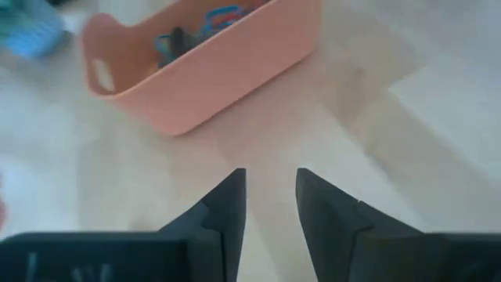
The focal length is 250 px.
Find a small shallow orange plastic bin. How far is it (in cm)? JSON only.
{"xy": [176, 95], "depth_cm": 18.9}
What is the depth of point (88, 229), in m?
0.217
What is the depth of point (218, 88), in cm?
20.8
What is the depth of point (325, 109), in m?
0.213
